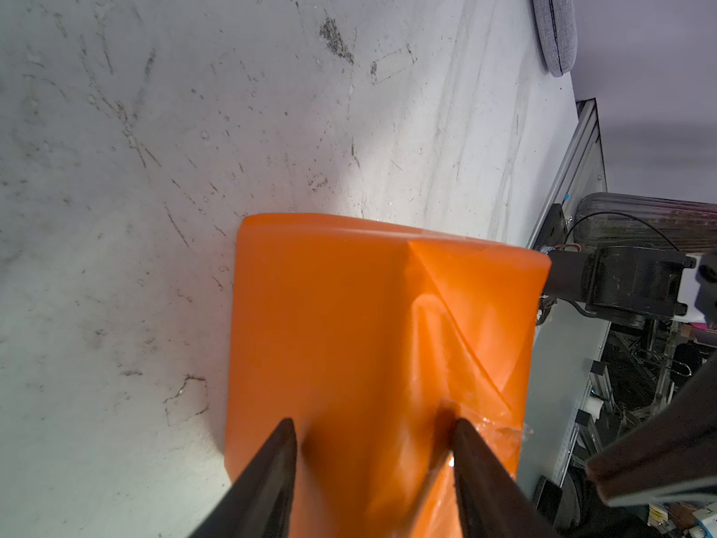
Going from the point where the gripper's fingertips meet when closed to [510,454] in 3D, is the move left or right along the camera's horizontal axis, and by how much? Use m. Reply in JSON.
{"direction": "right", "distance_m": 0.050}

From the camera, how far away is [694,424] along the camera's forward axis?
92mm

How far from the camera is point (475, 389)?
0.089m

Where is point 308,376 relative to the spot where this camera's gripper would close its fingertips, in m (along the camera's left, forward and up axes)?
(0.021, 0.006, 0.017)

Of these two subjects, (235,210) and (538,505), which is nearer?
(235,210)

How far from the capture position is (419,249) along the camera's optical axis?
7.3cm

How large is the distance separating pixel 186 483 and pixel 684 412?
8.86 inches

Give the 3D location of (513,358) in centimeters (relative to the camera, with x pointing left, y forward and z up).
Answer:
(-5.4, 10.3, -2.9)

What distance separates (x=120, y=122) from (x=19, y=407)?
0.115m

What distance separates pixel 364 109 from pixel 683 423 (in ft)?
0.713

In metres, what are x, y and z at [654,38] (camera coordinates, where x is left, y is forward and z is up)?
(-0.400, 0.382, 0.291)

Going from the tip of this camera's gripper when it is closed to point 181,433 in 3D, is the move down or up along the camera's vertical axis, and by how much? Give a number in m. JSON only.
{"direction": "down", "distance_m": 0.032}

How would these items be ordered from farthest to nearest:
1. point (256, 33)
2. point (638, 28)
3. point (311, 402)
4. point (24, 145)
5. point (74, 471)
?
point (638, 28) > point (256, 33) > point (74, 471) > point (24, 145) > point (311, 402)

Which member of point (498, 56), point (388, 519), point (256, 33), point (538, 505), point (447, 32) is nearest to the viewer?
point (388, 519)

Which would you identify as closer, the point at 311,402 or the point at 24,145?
the point at 311,402

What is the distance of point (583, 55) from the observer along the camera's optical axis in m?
0.438

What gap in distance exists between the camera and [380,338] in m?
0.075

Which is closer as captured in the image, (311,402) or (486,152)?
(311,402)

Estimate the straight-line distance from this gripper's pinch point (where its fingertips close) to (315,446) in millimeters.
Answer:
18

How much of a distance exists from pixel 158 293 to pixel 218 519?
118mm

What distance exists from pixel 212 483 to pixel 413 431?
161mm

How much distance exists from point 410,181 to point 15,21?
21.2 centimetres

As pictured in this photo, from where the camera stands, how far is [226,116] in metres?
0.159

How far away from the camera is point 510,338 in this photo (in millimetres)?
100

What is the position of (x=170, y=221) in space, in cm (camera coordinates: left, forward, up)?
(9.0, 15.1, 2.2)

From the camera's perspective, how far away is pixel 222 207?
0.164m

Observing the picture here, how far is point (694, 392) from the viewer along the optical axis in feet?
0.311
